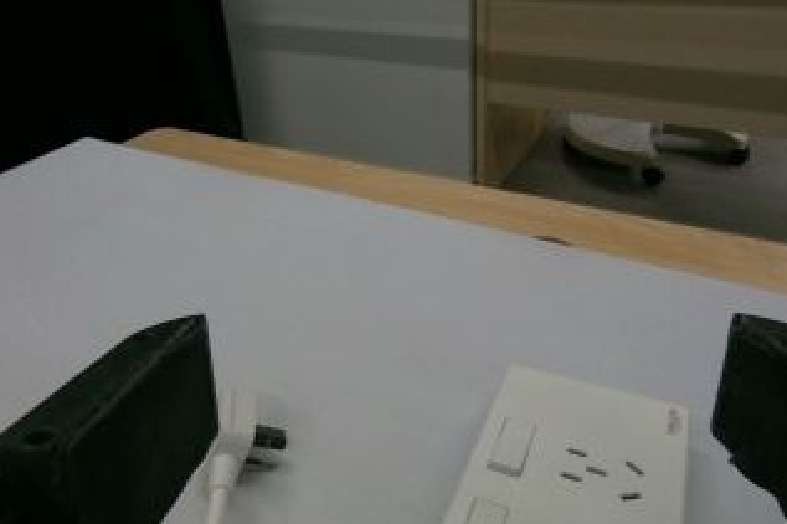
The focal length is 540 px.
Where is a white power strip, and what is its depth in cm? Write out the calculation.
Location: (564, 515)
Edge pixels: (463, 481), (684, 492)
Apparent size = √((684 − 463)² + (492 − 481)²) = 221 px
Physical size ≈ 8.7 cm
Depth = focal length × physical size ÷ apparent size = 540 × 8.7 ÷ 221 = 21.3 cm
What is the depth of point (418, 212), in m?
0.44
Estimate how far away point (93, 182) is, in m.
0.53
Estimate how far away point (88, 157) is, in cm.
58.3
